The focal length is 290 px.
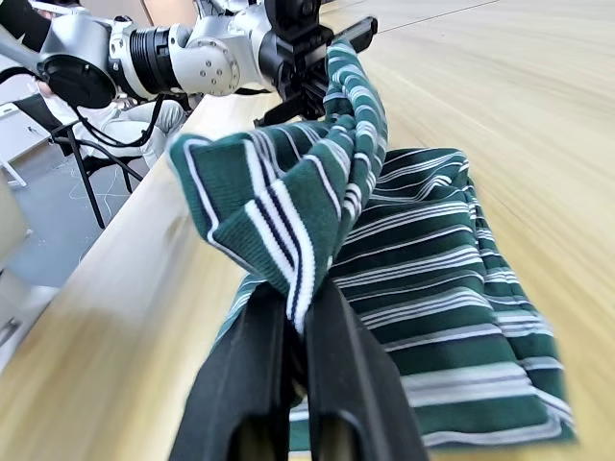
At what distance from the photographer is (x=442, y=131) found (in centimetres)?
29.7

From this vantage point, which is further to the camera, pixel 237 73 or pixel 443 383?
pixel 237 73

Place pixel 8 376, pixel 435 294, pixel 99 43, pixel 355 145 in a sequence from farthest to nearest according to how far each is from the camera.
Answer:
pixel 99 43
pixel 8 376
pixel 435 294
pixel 355 145

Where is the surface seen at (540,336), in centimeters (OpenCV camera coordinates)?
(10.7, 4.1, 13.4)

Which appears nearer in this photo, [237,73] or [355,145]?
[355,145]

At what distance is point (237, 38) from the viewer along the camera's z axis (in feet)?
0.923

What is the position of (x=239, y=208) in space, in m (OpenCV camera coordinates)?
(-0.018, -0.010, 0.077)

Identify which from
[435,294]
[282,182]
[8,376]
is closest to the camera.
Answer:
[282,182]

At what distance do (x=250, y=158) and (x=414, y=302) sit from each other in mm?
113

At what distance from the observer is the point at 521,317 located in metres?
0.141

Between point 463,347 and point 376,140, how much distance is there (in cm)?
10.0

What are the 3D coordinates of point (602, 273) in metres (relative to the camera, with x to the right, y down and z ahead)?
(0.155, 0.014, 0.151)

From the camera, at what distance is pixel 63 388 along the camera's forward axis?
0.618 feet

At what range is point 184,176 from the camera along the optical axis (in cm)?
8.0

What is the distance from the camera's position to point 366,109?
13.3cm

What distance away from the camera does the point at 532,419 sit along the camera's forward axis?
11.4 cm

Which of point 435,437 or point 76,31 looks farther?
point 76,31

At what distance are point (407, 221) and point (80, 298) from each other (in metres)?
0.280

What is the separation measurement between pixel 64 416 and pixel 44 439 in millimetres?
14

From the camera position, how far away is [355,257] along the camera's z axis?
0.587 feet

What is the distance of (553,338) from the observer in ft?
0.438

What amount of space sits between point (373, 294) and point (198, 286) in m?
0.137

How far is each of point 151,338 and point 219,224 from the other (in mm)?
166
